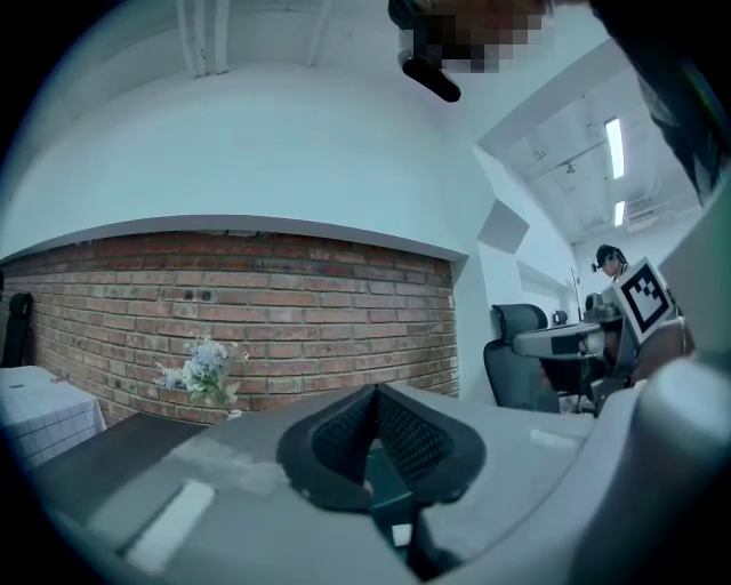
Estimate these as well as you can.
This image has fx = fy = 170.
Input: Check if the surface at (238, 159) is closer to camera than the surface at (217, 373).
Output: Nope.
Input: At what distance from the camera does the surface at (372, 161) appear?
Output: Approx. 24.7in.
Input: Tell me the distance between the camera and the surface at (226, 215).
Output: Approx. 15.6in.
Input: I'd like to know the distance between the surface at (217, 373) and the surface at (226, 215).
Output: Approx. 17.0in.
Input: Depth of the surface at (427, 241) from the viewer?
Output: Approx. 25.6in.
